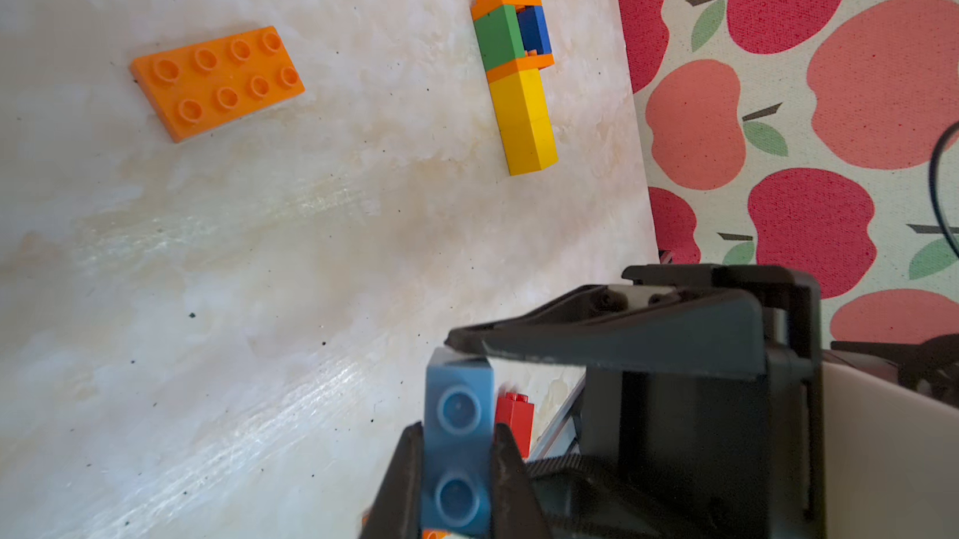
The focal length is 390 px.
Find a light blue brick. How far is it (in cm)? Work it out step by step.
Pixel: (459, 458)
Edges: (424, 441), (491, 445)
Size in the image = √((491 − 424)² + (445 − 441)²) = 67 px
Actual size ≈ 1.4 cm
Distance = focal length × actual size / size in the image = 390 × 1.4 / 67 = 8.1 cm
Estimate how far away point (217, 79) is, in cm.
17.3
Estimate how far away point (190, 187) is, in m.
0.170
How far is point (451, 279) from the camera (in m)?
0.283
